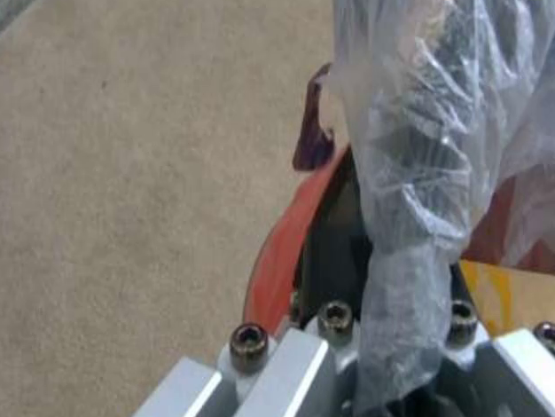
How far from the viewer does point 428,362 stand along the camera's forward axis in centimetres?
8.6

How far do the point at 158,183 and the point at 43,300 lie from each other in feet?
0.579

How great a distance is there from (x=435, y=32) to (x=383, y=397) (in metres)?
0.056

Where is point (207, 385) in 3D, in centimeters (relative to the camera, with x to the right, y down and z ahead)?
(-1.2, 2.4, 8.0)

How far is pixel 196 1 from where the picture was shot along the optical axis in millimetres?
832

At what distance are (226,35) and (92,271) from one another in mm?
417

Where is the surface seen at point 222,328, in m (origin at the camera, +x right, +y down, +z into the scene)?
(-0.065, 0.109, 0.532)

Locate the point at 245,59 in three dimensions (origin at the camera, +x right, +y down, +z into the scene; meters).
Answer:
(-0.054, -0.198, 0.783)

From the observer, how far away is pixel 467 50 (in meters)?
0.082

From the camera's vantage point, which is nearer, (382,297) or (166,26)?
(382,297)

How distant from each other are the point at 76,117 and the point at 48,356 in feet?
0.882

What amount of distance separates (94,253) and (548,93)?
51.2cm

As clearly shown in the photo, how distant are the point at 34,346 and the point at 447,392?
493 mm

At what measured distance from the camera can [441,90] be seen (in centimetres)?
8.3

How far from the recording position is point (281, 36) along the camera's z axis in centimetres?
84.0

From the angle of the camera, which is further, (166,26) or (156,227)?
(166,26)

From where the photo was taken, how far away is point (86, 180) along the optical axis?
594mm

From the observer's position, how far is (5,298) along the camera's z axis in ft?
1.642

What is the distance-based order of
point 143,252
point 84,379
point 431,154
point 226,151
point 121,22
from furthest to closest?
1. point 121,22
2. point 226,151
3. point 143,252
4. point 84,379
5. point 431,154

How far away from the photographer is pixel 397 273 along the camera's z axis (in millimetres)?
87

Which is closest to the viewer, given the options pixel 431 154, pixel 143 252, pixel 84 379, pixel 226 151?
pixel 431 154

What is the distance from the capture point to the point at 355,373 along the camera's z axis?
0.092 m

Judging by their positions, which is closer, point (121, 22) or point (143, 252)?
point (143, 252)
